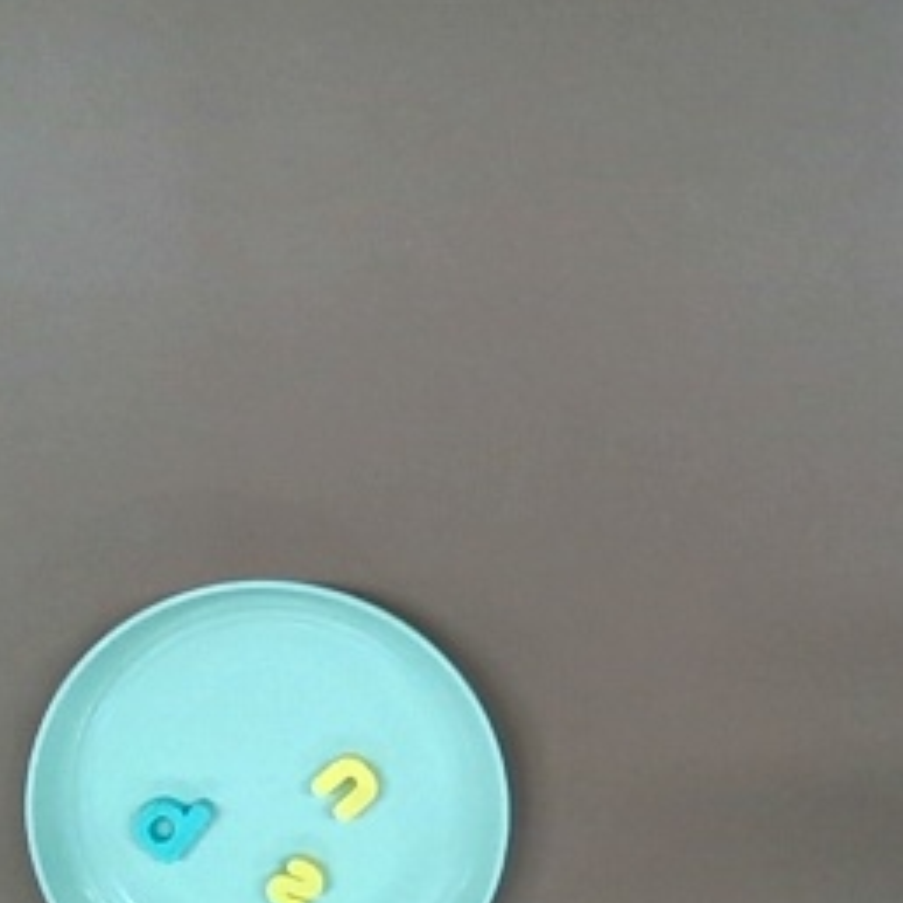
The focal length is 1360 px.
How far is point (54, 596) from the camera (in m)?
0.569
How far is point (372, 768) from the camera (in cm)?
57.3
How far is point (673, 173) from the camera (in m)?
0.542
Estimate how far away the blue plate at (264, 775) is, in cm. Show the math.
Actual size ~ 19.7 cm
Opposite edges: (26, 810), (505, 810)
Apparent size = 505 - 26 = 479 px
Distance from the camera = focal length * actual size / apparent size = 1360 * 19.7 / 479 = 55.9 cm
